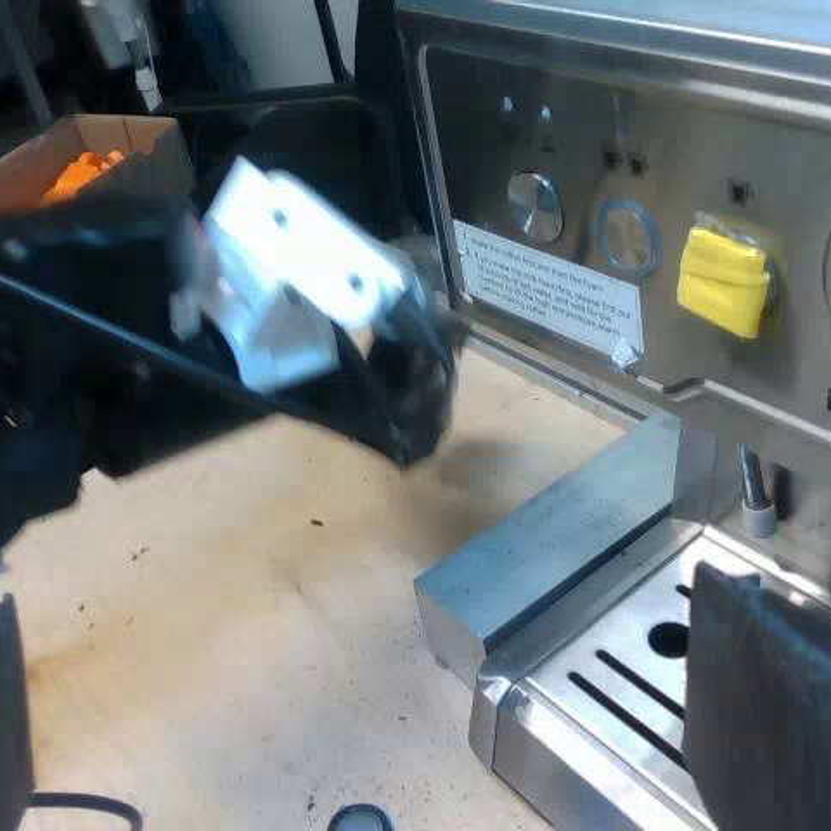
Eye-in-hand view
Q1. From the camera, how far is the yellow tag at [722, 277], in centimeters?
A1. approx. 22.6 centimeters

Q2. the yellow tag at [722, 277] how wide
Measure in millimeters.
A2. approx. 20 millimeters

